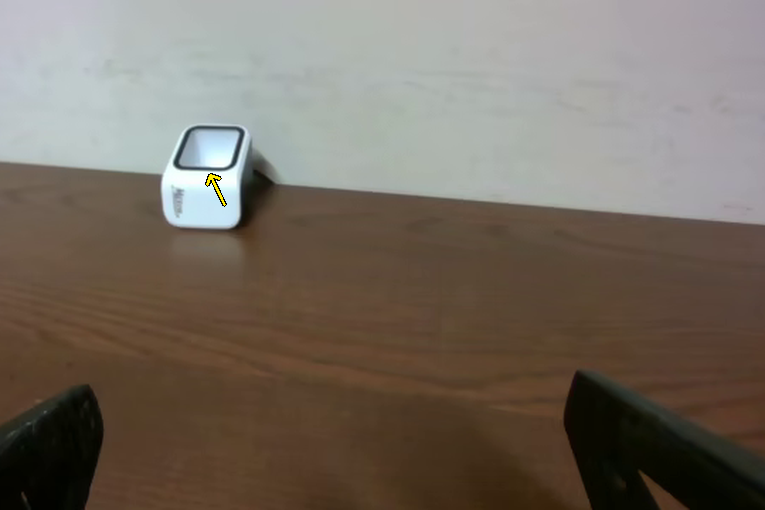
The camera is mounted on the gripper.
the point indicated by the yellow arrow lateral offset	Left by 11.9 cm
